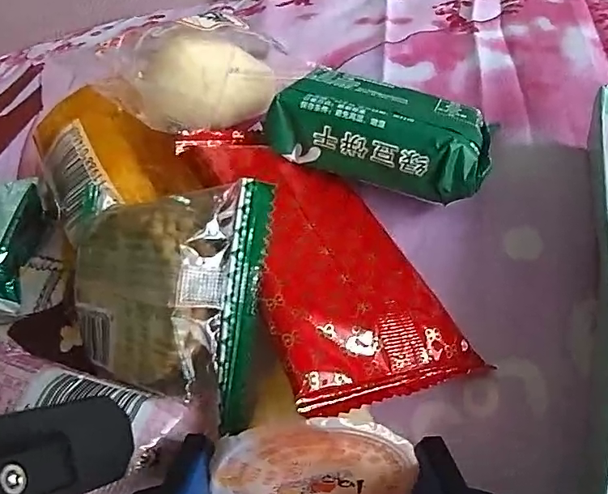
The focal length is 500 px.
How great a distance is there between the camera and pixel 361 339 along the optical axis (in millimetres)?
121

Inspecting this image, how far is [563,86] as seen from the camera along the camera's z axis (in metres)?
0.20

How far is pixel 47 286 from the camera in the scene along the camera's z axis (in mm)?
187

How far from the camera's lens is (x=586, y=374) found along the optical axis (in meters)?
0.12

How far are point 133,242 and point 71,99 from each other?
0.10 m

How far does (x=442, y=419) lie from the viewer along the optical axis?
125mm

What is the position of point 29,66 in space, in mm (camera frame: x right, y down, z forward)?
(-210, -147, 328)

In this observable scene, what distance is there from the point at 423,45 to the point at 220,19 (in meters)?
0.10

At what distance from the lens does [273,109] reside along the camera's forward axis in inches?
6.52

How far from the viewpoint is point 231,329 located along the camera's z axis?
0.12m

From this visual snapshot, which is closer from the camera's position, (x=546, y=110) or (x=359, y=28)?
(x=546, y=110)

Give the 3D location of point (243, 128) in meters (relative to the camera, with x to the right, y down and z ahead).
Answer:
(-0.022, -0.044, 0.179)

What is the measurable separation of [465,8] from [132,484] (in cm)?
28.4

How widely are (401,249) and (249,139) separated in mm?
66

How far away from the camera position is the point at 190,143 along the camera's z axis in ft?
0.56

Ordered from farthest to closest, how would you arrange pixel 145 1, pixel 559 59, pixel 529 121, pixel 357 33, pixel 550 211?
pixel 145 1 > pixel 357 33 > pixel 559 59 > pixel 529 121 > pixel 550 211

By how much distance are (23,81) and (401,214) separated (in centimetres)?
29.9

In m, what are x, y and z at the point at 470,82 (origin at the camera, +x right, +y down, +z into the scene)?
(0.075, -0.077, 0.210)

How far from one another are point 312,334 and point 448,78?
0.501ft

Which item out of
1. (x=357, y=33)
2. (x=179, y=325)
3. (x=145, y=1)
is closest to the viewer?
(x=179, y=325)

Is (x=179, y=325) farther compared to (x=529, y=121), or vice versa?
(x=529, y=121)

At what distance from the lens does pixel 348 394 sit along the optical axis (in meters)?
0.11

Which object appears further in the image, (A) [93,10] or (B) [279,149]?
(A) [93,10]
